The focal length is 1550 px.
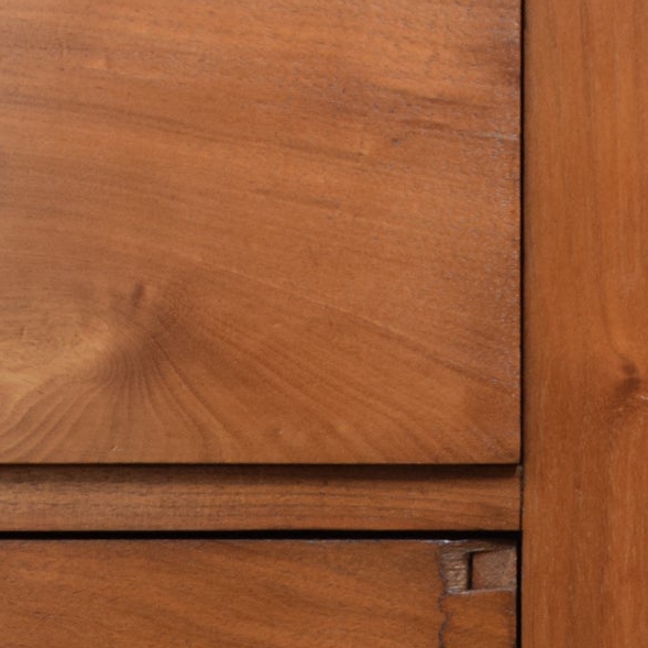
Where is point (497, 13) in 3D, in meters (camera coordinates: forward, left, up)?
(0.58, -0.06, 0.11)

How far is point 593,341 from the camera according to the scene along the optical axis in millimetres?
577

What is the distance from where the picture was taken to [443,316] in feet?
1.89

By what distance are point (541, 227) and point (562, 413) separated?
70 millimetres

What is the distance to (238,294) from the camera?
0.58 m

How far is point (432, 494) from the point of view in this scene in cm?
59

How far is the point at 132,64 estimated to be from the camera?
59 centimetres

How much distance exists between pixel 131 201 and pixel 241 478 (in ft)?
0.37

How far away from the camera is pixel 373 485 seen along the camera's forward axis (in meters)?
0.59

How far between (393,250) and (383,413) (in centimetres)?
6

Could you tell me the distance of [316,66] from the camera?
1.92ft

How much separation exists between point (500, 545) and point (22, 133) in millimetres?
237

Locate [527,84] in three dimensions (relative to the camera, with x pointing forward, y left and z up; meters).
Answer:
(0.58, -0.08, 0.09)

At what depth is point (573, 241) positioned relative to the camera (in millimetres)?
578

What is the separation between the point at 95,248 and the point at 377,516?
0.15 metres

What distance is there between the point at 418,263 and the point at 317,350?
0.05m

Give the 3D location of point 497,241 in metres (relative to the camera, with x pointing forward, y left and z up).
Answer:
(0.58, -0.06, 0.03)

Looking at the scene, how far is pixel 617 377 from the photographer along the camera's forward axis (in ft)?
1.89
